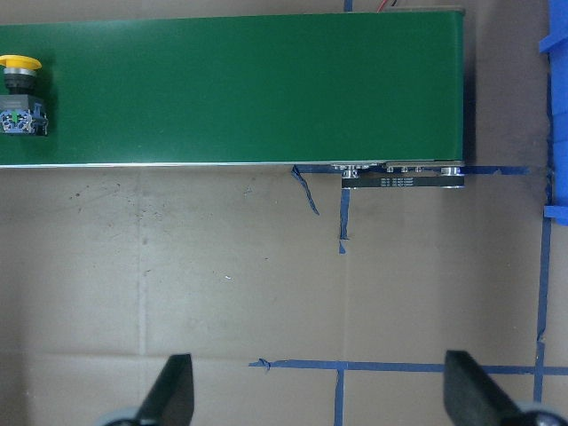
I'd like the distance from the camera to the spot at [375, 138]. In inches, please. Depth: 16.5 in.
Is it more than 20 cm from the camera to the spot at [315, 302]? Yes.
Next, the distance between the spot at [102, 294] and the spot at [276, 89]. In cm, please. I get 32.8 cm.
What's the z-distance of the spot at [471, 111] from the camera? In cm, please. It's 48.3 cm away.
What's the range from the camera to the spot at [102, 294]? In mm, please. 513 mm from the camera.
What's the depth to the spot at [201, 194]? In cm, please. The depth is 50.2 cm.
